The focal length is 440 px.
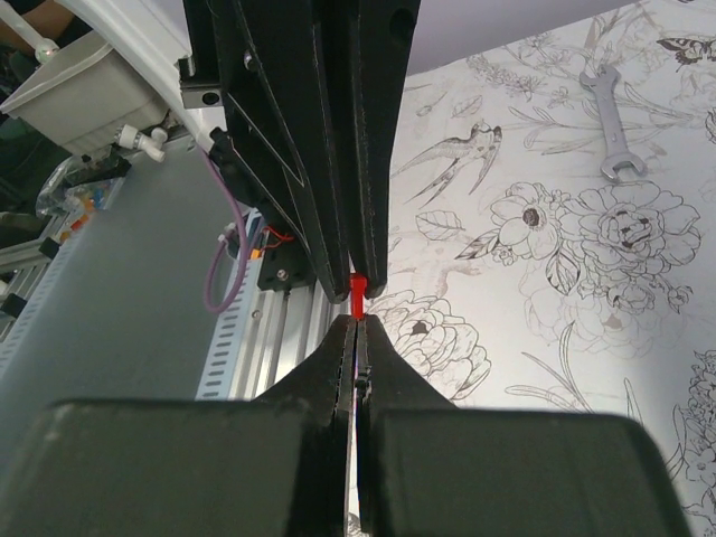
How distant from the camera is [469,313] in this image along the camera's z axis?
38.8 cm

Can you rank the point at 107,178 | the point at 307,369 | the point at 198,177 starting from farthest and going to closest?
the point at 107,178
the point at 198,177
the point at 307,369

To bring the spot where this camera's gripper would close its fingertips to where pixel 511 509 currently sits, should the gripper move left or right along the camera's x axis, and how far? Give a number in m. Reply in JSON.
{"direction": "right", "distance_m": 0.016}

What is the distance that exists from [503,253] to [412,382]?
349 millimetres

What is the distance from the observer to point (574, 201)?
41.6 centimetres

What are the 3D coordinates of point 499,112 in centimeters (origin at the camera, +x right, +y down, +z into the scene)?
(16.8, -19.3, 53.4)

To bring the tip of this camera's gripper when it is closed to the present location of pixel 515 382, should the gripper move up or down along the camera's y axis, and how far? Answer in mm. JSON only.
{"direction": "down", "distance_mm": 68}

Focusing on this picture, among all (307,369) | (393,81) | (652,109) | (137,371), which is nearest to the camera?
(307,369)

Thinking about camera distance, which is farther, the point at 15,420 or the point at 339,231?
the point at 15,420

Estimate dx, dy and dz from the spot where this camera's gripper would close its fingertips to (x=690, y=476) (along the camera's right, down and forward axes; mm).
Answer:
(207, 108, 118)

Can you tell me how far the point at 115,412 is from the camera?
0.03m

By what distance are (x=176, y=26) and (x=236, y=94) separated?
31.7 centimetres

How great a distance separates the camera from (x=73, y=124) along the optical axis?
79.9 centimetres

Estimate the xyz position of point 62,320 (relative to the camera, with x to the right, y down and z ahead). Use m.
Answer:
(-0.435, 0.072, 0.632)

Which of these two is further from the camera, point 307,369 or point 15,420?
point 15,420

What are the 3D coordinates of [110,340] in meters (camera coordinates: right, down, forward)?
(-0.323, 0.090, 0.561)

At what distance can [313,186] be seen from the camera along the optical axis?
0.13 meters

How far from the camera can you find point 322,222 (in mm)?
134

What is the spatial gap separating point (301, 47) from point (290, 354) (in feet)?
1.15

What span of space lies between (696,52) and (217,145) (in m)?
0.52

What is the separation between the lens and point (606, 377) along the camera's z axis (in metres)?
0.32

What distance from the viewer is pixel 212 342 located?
48.2 centimetres

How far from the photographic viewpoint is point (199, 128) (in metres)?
0.41

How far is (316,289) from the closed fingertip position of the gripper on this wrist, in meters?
0.32

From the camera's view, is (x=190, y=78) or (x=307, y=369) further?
(x=190, y=78)

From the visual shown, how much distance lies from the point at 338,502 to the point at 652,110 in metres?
0.53

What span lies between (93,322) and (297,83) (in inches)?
23.78
